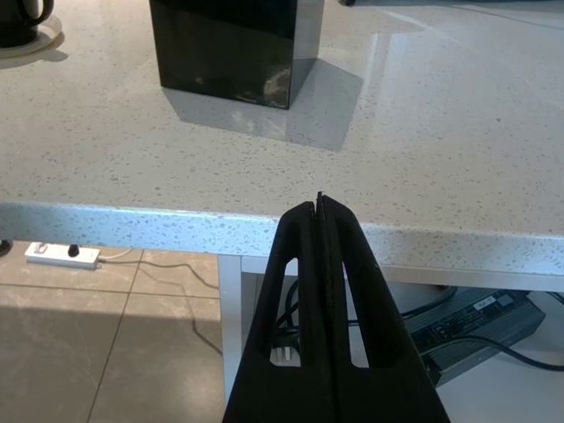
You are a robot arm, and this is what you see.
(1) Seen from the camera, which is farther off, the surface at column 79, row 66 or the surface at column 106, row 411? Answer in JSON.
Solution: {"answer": "surface at column 106, row 411"}
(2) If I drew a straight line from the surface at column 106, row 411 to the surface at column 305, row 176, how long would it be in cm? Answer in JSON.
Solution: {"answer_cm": 84.6}
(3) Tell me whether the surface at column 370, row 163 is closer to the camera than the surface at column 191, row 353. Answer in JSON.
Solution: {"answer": true}
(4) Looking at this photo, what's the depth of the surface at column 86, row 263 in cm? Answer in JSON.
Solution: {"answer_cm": 123.3}
